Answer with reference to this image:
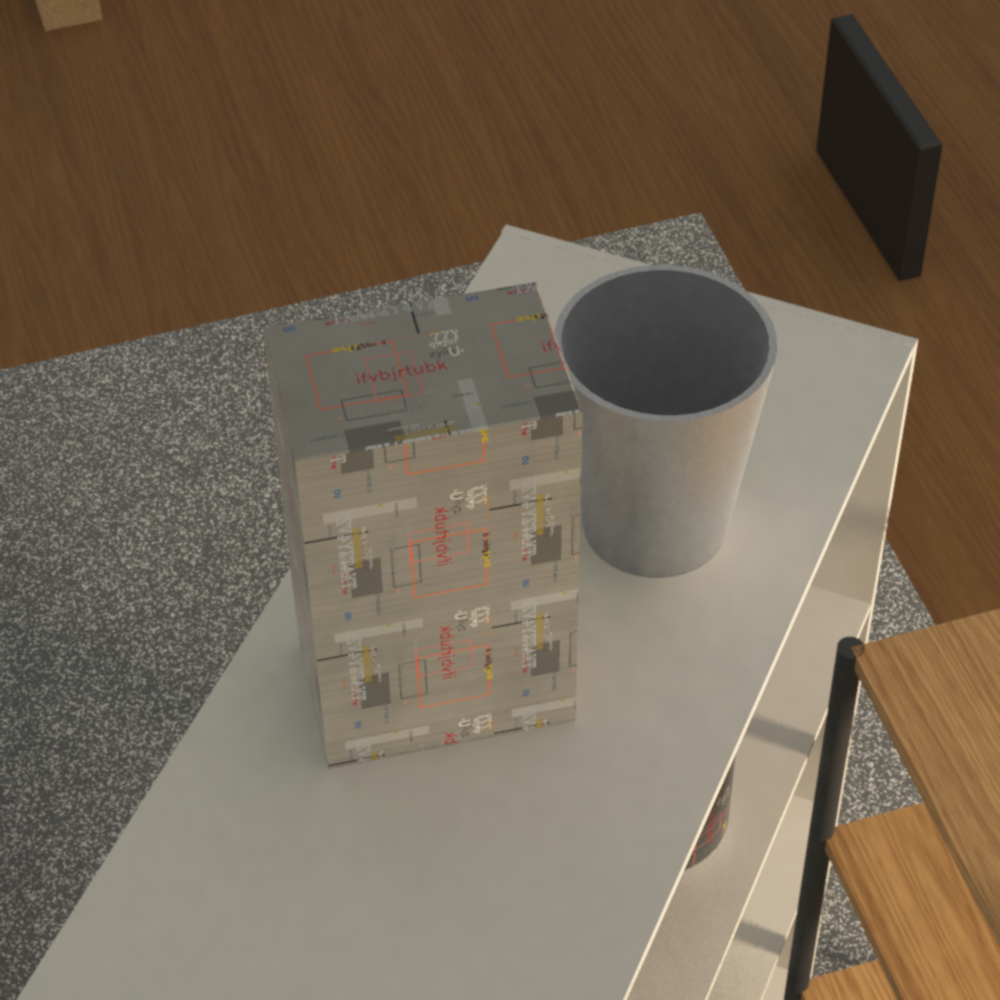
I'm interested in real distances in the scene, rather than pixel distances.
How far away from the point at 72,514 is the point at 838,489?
846 millimetres

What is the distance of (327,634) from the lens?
0.853 m

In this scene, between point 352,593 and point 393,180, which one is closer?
point 352,593

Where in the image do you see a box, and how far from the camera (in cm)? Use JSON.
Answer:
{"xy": [431, 519], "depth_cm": 82.1}

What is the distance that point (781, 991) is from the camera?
1.455 meters

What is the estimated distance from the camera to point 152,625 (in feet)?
5.431

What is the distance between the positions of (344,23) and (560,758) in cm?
266.6

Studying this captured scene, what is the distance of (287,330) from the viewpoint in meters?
0.825

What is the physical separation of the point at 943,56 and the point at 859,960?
7.074ft

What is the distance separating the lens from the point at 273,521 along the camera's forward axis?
5.637ft

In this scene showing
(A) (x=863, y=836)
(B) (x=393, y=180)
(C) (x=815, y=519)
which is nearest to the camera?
(C) (x=815, y=519)

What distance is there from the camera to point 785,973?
1463mm

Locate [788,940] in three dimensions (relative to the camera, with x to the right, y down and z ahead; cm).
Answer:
(17.3, 26.4, 144.1)

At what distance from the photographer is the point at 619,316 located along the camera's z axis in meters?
0.954

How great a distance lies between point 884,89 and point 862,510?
1.930m

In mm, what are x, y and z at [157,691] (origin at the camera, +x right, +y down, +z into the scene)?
(-230, 129, 1617)

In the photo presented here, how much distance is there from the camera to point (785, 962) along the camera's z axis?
1460 mm

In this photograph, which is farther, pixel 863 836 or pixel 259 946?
pixel 863 836
